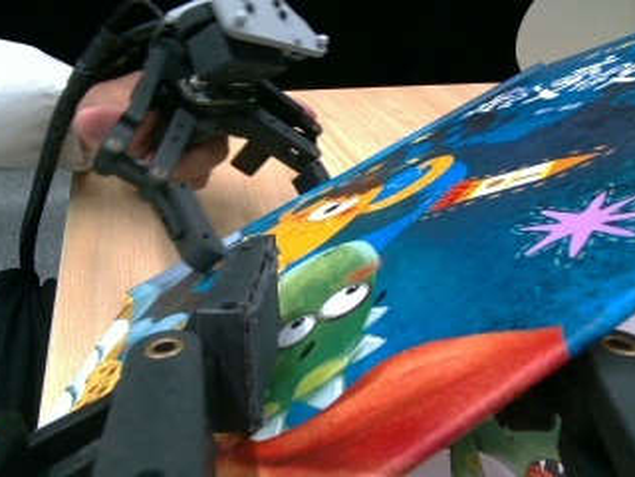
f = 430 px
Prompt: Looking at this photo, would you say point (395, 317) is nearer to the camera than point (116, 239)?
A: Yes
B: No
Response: A

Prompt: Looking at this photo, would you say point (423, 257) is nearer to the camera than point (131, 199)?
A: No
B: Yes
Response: B

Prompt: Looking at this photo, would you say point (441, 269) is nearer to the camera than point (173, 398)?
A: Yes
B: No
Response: B

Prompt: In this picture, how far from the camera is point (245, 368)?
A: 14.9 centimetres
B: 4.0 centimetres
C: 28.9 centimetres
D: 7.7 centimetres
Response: D

